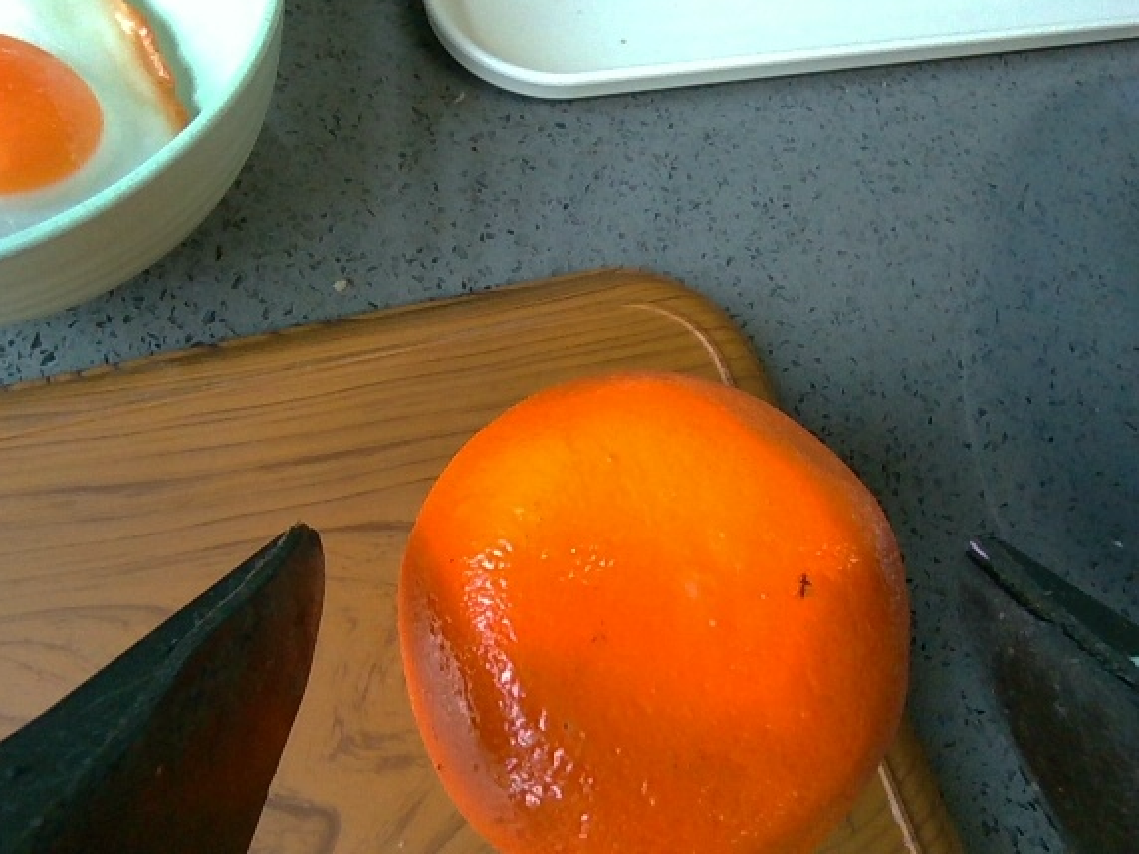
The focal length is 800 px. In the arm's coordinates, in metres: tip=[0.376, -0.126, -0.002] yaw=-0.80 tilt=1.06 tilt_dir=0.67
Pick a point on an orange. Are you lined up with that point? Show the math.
Orange: at (654, 604)
Spot straight below the gripper: (633, 554)
Gap right in the picture ≈ -0.001 m
Gap up in the picture ≈ -0.008 m
Picture right, in the arm's axes = (cos(yaw), sin(yaw)) = (cos(-0.80), sin(-0.80)) = (0.697, -0.717)
Picture up, in the arm's axes = (-sin(yaw), cos(yaw)) = (0.717, 0.697)
Move = gap right × picture right + gap up × picture up = -0.001 × (0.697, -0.717) + (-0.008) × (0.717, 0.697) = (-0.006, -0.005) m
Target = tip + move = (0.376, -0.126) + (-0.006, -0.005) = (0.370, -0.131) m
Length of the move = √((-0.006)² + (-0.005)²) = 0.008 m
Lined up (within 0.02 m)? 0.008 < 0.02, so yes
